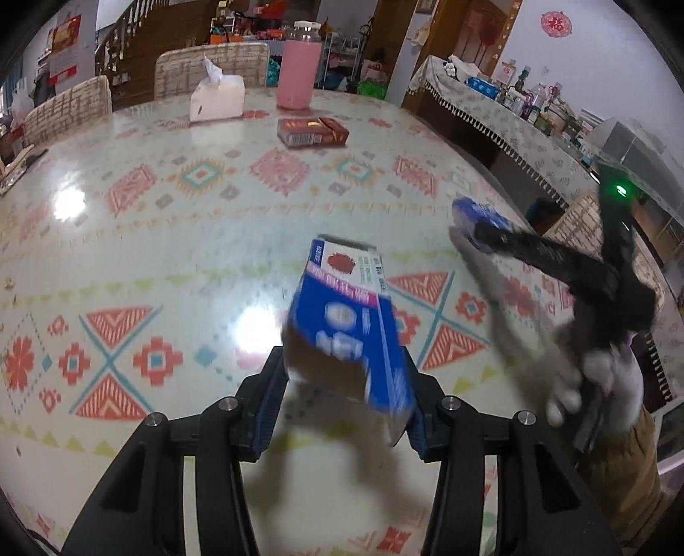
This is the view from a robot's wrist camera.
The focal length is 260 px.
Find a white tissue box and give the pixel. -> 217,101
Give a pixel on a pink cylindrical bottle, and its distance along the optical axis in centimeters. -> 299,73, 35.4 centimetres
Looking at this photo, what's the depth of pixel 485,137? -> 129.0 centimetres, roughly.
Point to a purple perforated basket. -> I can't answer that: there isn't a purple perforated basket in the photo.
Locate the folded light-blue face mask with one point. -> I can't answer that: there isn't a folded light-blue face mask in the photo.
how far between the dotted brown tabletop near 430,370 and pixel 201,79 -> I can't see the dotted brown tabletop here.
At what distance from the camera does pixel 557,259 appear? -> The camera is 12.7 centimetres from pixel 557,259.
Find a glossy patterned tabletop and give the pixel. -> 170,222
